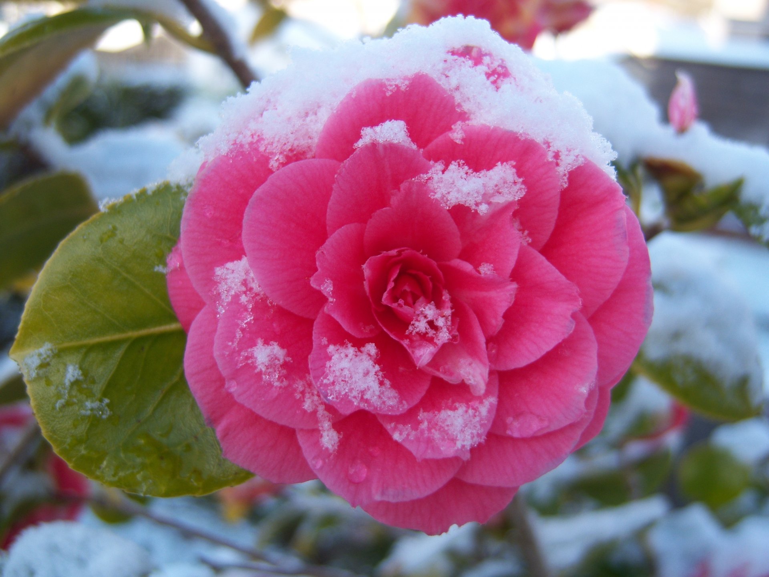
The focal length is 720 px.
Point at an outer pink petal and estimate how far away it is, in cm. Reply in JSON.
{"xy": [625, 311], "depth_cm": 12.7}
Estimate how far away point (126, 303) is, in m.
0.144
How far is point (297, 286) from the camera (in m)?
0.123
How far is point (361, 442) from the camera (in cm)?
12.6
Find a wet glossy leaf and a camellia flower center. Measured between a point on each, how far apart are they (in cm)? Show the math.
Wet glossy leaf: at (119, 357), depth: about 14.4 cm
Camellia flower center: at (411, 301), depth: about 12.9 cm
Difference in the image plane: about 5.8 cm
Depth difference = 14.4 - 12.9 = 1.5 cm
Distance = sqrt(difference in the image plane^2 + depth difference^2) = sqrt(5.8^2 + 1.5^2) = 6.0 cm
